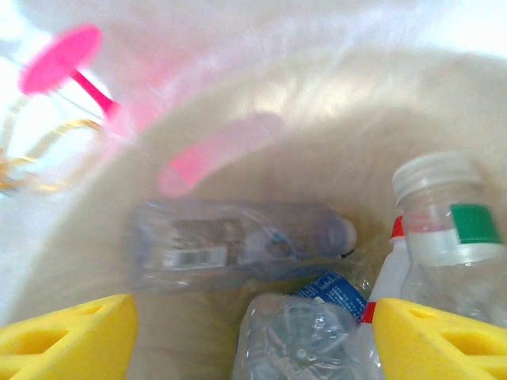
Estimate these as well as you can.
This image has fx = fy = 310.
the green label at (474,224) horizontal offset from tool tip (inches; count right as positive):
+3.8
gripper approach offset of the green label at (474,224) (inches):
2.0
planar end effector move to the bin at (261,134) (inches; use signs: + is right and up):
(+0.1, +0.9)
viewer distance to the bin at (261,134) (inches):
7.5
